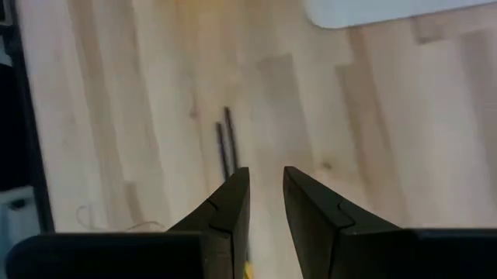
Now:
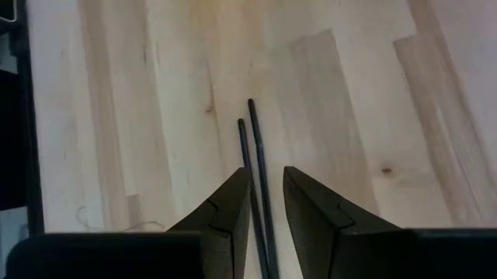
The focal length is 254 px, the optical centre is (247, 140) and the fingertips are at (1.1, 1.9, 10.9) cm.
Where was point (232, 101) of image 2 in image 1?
[211, 107]
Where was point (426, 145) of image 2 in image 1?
[355, 147]
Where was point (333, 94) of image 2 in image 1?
[290, 105]
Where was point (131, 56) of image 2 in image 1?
[123, 60]
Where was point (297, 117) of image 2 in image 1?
[263, 123]
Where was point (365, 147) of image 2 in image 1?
[312, 147]
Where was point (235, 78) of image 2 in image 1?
[214, 88]
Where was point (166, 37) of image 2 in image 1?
[154, 46]
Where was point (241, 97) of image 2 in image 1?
[218, 104]
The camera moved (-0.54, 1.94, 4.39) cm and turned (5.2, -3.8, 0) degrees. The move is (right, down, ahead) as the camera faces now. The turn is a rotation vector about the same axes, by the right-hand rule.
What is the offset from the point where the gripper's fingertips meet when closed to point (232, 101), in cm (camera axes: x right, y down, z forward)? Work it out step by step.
Same point in image 1: (211, 107)
Lens distortion: small
Without the rotation = (211, 107) rotated by (-5.2, 3.8, 0) degrees = (228, 130)
Parallax in y = 130 - 101 = 29 px
Pixels from centre = 130 - 140 = -10 px
Depth = (focal length * move down - pixels from centre * move ahead) / parallax = (254 * 1.94 - (-10) * 4.39) / 29 = (492.76 - (-43.9)) / 29 = 536.66 / 29 = 18.5 cm
Right of the camera = (x - centre x) * depth / focal length = (232 - 247) * 18.5 / 254 = -1.1 cm
Down from the camera = (y - centre y) * depth / focal length = (101 - 140) * 18.5 / 254 = -2.8 cm
Offset = (right, down, depth) - fingertips = (-1.1, -2.8, 18.5) - (1.1, 1.9, 10.9) = (-2.2, -4.7, 7.6) cm
Would closing now pinch that exact spot? no
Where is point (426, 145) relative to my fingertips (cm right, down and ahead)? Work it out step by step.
Same point in image 1: (355, 147)
Lens distortion: small
Without the rotation = (355, 147) rotated by (-5.2, 3.8, 0) degrees = (376, 171)
Parallax in x = 376 - 426 = -50 px
Pixels from centre = 376 - 247 = 129 px
Depth = (focal length * move right - pixels from centre * move ahead) / parallax = (254 * (-0.54) - 129 * 4.39) / (-50) = (-137.16 - 566.31) / (-50) = -703.47 / (-50) = 14.1 cm
Right of the camera: about 10.1 cm
Down from the camera: about 0.3 cm
Offset = (right, down, depth) - fingertips = (10.1, 0.3, 14.1) - (1.1, 1.9, 10.9) = (9.0, -1.6, 3.2) cm
Would closing now pinch that exact spot? no
